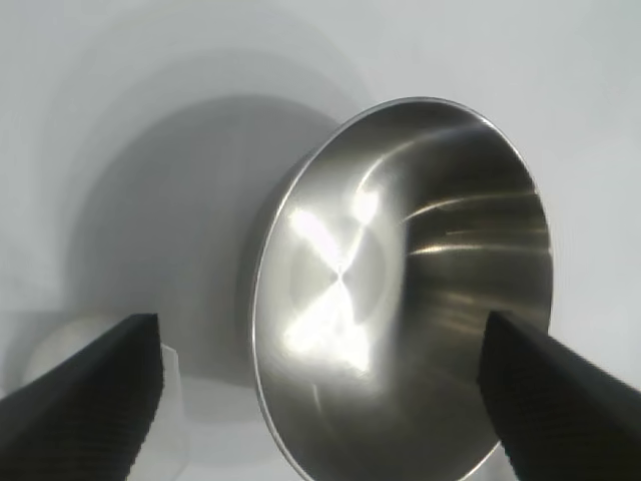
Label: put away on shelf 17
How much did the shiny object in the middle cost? Can't tell from the photo
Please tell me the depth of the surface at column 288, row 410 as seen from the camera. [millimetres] 303 mm.
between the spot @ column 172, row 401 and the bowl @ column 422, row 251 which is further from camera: The bowl.
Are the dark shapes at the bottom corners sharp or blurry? Blurry
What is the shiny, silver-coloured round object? A metal bowl
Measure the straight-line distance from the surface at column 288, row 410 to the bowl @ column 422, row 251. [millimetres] 144 mm.
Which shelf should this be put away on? It should go on shelf 17.
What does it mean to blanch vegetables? Boil briefly, then cool quickly
